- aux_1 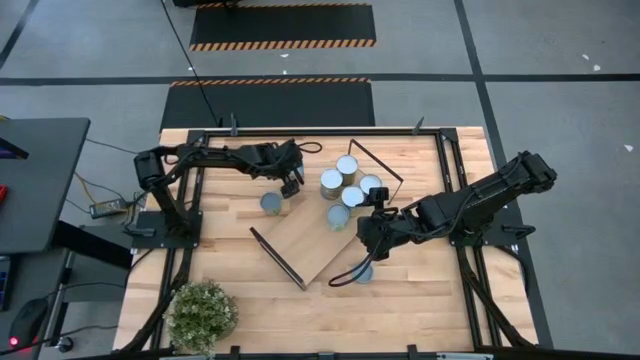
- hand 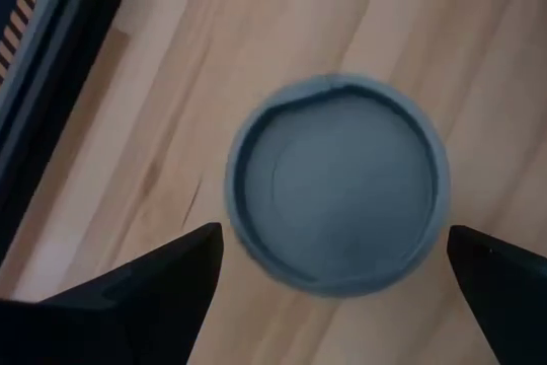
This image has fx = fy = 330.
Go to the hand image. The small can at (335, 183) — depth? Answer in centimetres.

9.8

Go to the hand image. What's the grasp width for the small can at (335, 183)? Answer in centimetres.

6.4

